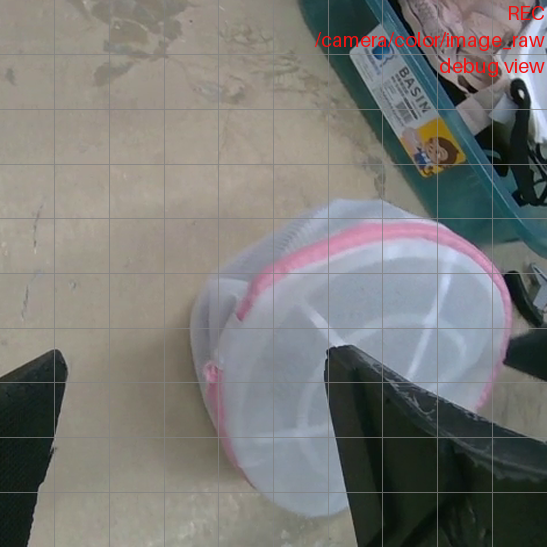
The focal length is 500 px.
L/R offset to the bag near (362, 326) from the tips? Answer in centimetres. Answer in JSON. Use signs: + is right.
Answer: {"right_cm": 6.5}
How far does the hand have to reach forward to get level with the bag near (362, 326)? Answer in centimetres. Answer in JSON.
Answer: {"answer_cm": 4.6}
